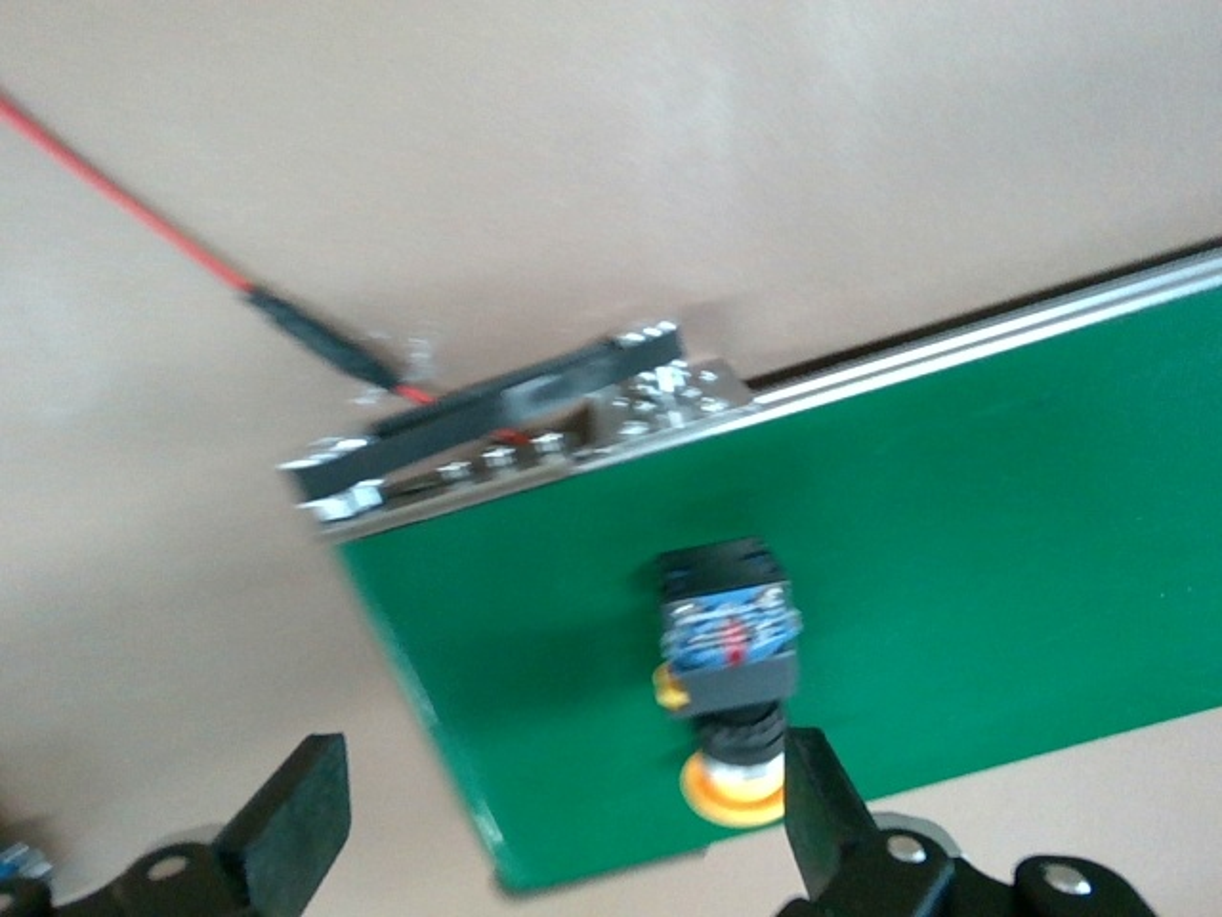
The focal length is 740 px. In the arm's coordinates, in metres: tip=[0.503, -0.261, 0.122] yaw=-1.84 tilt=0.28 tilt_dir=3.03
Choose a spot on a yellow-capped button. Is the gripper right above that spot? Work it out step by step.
Yellow-capped button: at (724, 660)
Going straight down, the gripper lands at: (572, 593)
Offset right in the picture ~ 0.041 m
Offset up in the picture ~ -0.003 m
Picture right, in the arm's axes = (cos(yaw), sin(yaw)) = (cos(-1.84), sin(-1.84)) = (-0.266, -0.964)
Picture up, in the arm's axes = (-sin(yaw), cos(yaw)) = (0.964, -0.266)
Move = offset right * picture right + offset up * picture up = 0.041 * (-0.266, -0.964) + (-0.003) * (0.964, -0.266) = (-0.014, -0.039) m
New position = tip + move = (0.503, -0.261) + (-0.014, -0.039) = (0.489, -0.300) m
Distance to move = sqrt((-0.014)**2 + (-0.039)**2) = 0.041 m
Lined up (within 0.02 m)? 0.041 >= 0.02, so no
